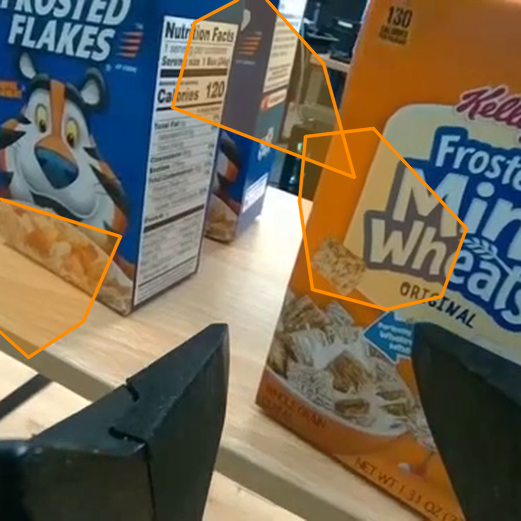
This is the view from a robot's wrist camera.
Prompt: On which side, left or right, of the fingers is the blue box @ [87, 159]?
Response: left

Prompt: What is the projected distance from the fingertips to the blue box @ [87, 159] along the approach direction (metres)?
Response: 0.057

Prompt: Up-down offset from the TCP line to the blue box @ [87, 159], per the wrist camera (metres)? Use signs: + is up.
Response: +0.033

